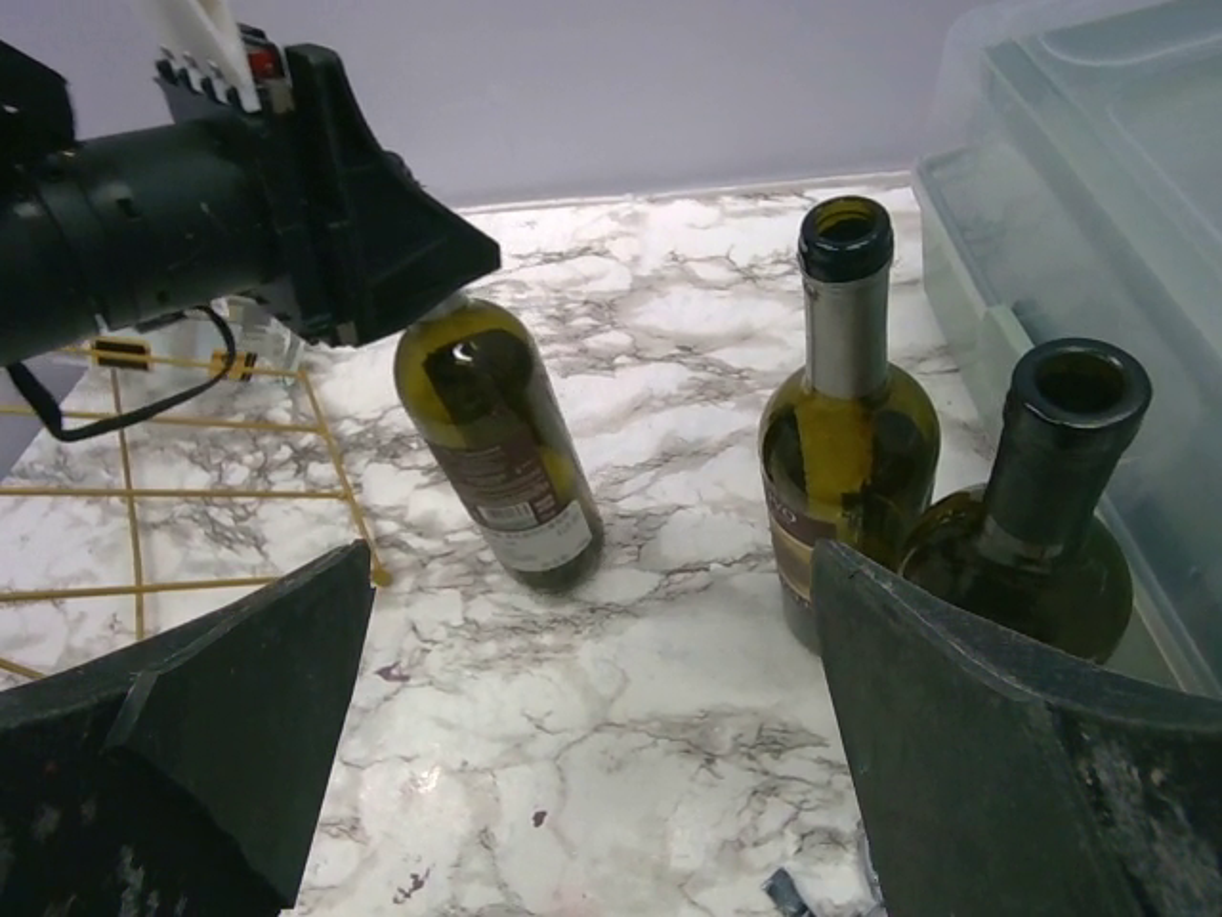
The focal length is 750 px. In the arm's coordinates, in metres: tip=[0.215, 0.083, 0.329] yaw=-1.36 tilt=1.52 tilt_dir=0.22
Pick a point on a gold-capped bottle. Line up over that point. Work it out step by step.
Gold-capped bottle: at (472, 383)
Going straight down, the gripper lands at: (757, 852)
Error right in the image ≈ -0.088 m
Error up in the image ≈ 0.165 m
Image right, in the arm's axes = (cos(yaw), sin(yaw)) = (cos(-1.36), sin(-1.36)) = (0.209, -0.978)
Image up, in the arm's axes = (-sin(yaw), cos(yaw)) = (0.978, 0.209)
Move = error right × image right + error up × image up = -0.088 × (0.209, -0.978) + 0.165 × (0.978, 0.209) = (0.143, 0.121) m
Target = tip + move = (0.215, 0.083) + (0.143, 0.121) = (0.358, 0.204) m
Length of the move = √(0.143² + 0.121²) = 0.187 m
Lined up before the move (within 0.02 m)? 0.187 ≥ 0.02, so no
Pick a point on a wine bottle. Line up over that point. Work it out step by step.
Wine bottle: at (850, 438)
Going straight down, the gripper lands at: (757, 852)
Error right in the image ≈ 0.069 m
Error up in the image ≈ 0.105 m
Image right, in the arm's axes = (cos(yaw), sin(yaw)) = (cos(-1.36), sin(-1.36)) = (0.209, -0.978)
Image up, in the arm's axes = (-sin(yaw), cos(yaw)) = (0.978, 0.209)
Move = error right × image right + error up × image up = 0.069 × (0.209, -0.978) + 0.105 × (0.978, 0.209) = (0.117, -0.046) m
Target = tip + move = (0.215, 0.083) + (0.117, -0.046) = (0.332, 0.037) m
Length of the move = √(0.117² + (-0.046)²) = 0.126 m
Lined up before the move (within 0.02 m)? 0.126 ≥ 0.02, so no
